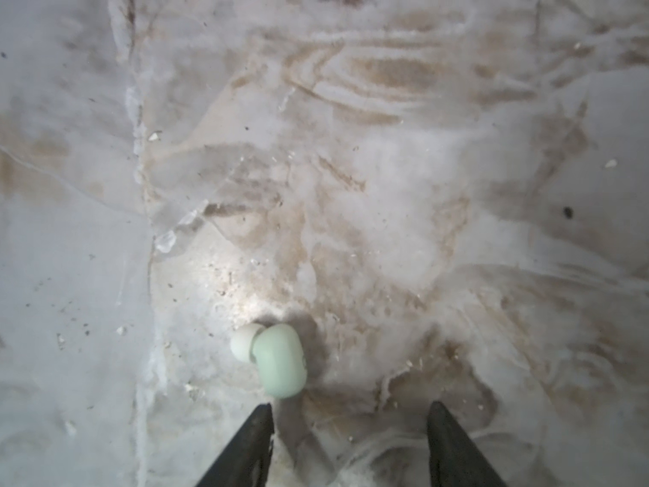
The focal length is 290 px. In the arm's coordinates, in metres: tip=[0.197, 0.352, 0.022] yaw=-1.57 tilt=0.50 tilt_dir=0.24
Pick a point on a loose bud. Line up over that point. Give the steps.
Loose bud: pixel (279, 361)
Where the gripper would land: (348, 410)
Error right in the image ≈ -0.019 m
Error up in the image ≈ 0.020 m
Image right, in the arm's axes = (cos(yaw), sin(yaw)) = (cos(-1.57), sin(-1.57)) = (0.001, -1.000)
Image up, in the arm's axes = (-sin(yaw), cos(yaw)) = (1.000, 0.001)
Move = error right × image right + error up × image up = -0.019 × (0.001, -1.000) + 0.020 × (1.000, 0.001) = (0.020, 0.019) m
New position = tip + move = (0.197, 0.352) + (0.020, 0.019) = (0.217, 0.371) m
Distance to move = √(0.020² + 0.019²) = 0.028 m
Lined up before the move (within 0.02 m)? 0.028 ≥ 0.02, so no
